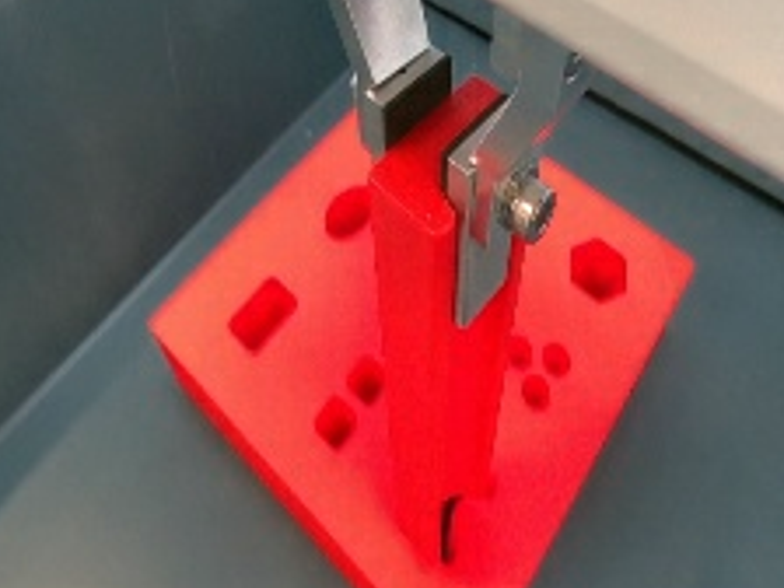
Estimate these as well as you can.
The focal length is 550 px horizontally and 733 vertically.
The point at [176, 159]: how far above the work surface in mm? 37 millimetres.
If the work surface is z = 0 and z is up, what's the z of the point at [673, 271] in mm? 50 millimetres.
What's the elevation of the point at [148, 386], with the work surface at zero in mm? 0 millimetres.
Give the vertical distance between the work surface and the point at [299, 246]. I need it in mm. 50 millimetres.
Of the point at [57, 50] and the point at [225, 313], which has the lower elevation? The point at [225, 313].
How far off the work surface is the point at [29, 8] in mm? 130 millimetres.
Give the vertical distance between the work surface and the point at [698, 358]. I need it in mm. 0 millimetres.
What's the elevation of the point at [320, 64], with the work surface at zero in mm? 17 millimetres.
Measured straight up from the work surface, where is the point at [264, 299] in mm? 43 millimetres.
